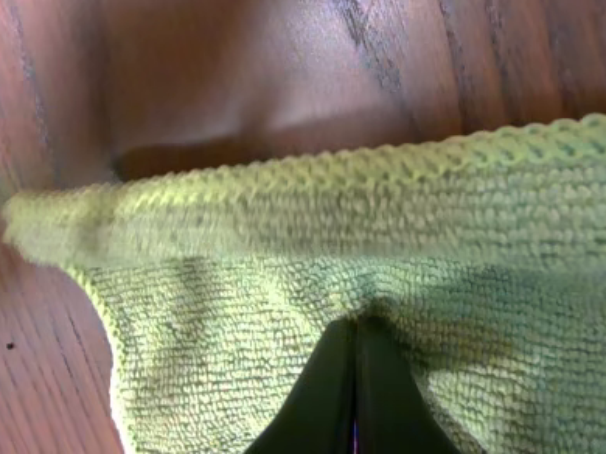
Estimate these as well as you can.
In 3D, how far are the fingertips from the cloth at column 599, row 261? 4.7 cm.
